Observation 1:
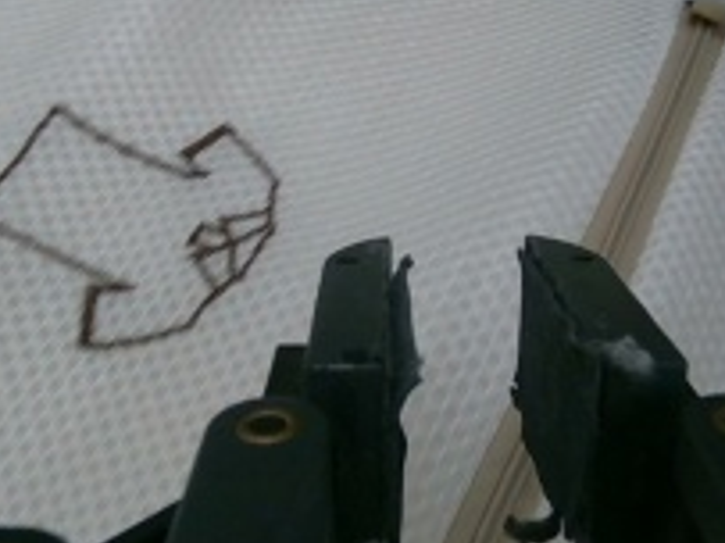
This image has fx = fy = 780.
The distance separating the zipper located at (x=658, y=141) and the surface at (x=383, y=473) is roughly 15.2 cm.
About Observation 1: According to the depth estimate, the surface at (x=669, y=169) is 19.0 cm from the camera.
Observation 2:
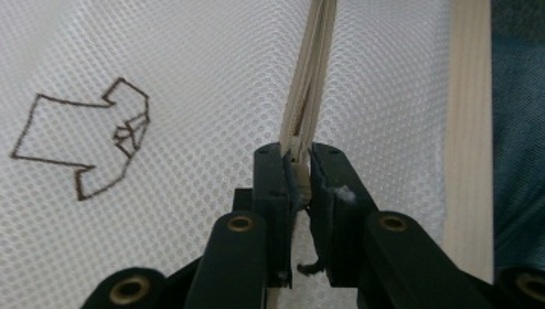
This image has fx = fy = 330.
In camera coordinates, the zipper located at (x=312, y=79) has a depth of 16.4 cm.
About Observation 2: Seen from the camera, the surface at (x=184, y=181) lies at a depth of 15.4 cm.
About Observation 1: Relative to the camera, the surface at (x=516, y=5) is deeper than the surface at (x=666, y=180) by 3.2 cm.
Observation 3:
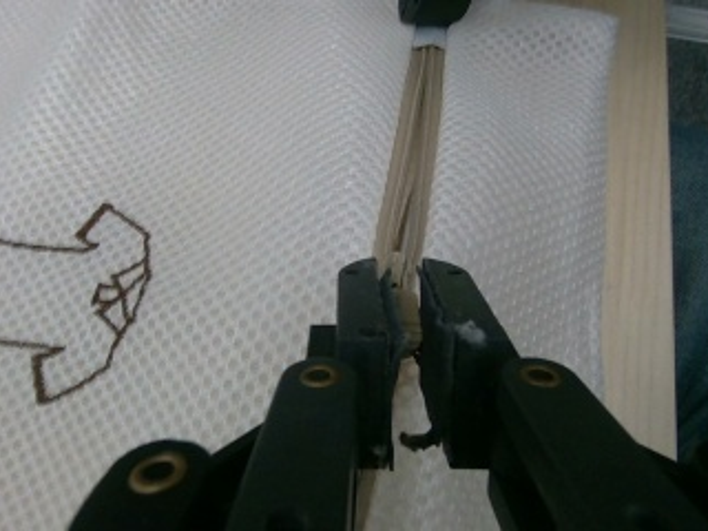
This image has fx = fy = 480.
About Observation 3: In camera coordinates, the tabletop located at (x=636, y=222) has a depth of 16.7 cm.
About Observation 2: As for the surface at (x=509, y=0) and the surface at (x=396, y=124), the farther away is the surface at (x=509, y=0).
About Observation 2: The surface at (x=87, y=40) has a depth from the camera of 17.8 cm.
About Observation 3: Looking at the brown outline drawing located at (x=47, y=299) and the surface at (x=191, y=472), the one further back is the brown outline drawing located at (x=47, y=299).
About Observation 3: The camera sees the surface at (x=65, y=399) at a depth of 14.3 cm.
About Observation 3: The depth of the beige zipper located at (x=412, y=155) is 16.5 cm.
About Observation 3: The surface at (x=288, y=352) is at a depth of 14.5 cm.
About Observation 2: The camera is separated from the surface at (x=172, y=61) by 17.6 cm.
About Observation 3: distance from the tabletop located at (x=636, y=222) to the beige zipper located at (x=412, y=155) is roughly 8.2 cm
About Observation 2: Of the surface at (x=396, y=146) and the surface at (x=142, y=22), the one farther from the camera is the surface at (x=142, y=22).
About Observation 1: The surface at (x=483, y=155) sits 19.3 cm from the camera.
